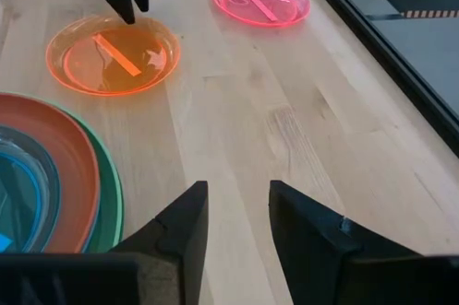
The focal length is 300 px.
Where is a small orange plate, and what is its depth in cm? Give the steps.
Pixel: (111, 57)
Opposite edges: (46, 53), (178, 58)
Apparent size = √((178 - 46)² + (58 - 53)²) = 132 px
True size ≈ 16.1 cm
Depth = focal length · true size / apparent size = 300 · 16.1 / 132 = 36.6 cm
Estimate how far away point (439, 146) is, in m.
0.333
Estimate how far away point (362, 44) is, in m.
0.443
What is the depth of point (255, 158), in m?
0.302
